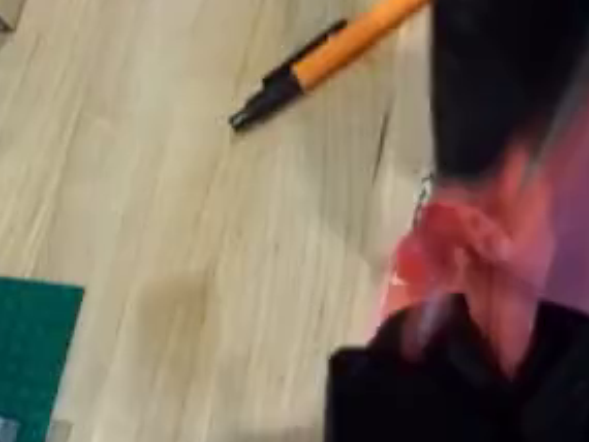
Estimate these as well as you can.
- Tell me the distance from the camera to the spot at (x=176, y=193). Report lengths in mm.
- 311 millimetres
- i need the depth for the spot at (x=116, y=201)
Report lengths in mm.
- 317 millimetres
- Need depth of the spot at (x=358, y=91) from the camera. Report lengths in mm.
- 307 millimetres
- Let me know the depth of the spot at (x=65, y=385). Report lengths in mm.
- 293 millimetres
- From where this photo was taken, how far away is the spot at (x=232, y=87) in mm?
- 323 millimetres
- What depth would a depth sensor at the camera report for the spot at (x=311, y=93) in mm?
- 312 millimetres
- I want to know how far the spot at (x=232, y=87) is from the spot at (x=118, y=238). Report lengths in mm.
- 79 millimetres
